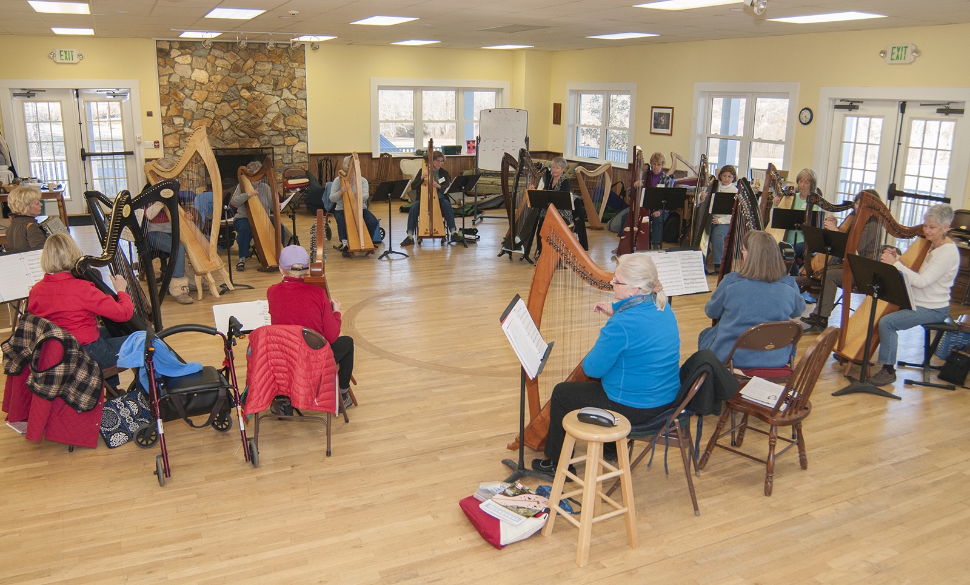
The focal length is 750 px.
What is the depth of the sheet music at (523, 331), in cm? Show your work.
Endpoints: (505, 309), (544, 366)
Physical size ≈ 31.7 cm
Size in pixels = sqrt((544 - 505)^2 + (366 - 309)^2) = 69 px
Distance from the camera = focal length * physical size / size in pixels = 750 * 31.7 / 69 = 344.6 cm
